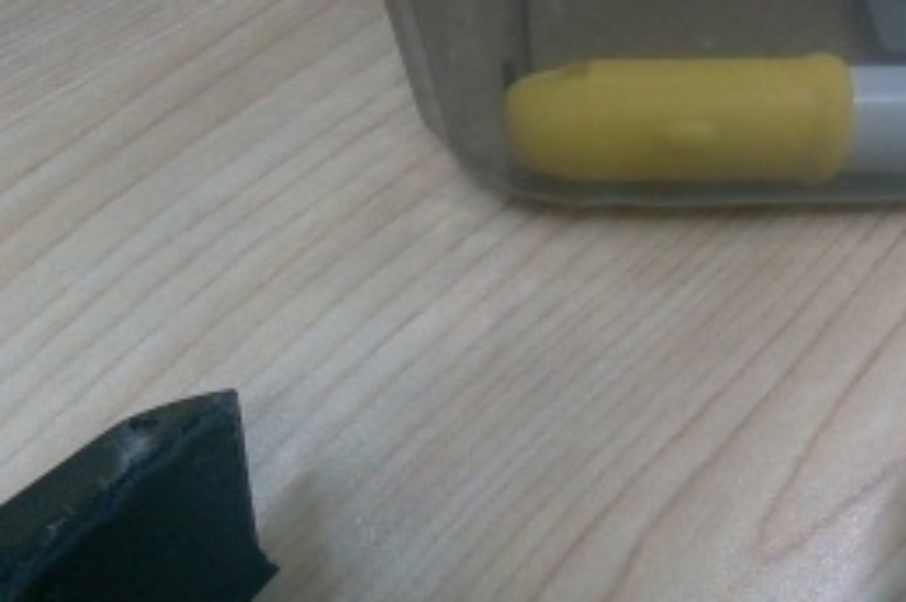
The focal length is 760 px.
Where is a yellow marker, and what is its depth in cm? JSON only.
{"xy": [610, 120], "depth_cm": 10.3}
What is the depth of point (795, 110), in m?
0.102
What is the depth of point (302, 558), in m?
0.098
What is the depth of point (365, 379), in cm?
10.8
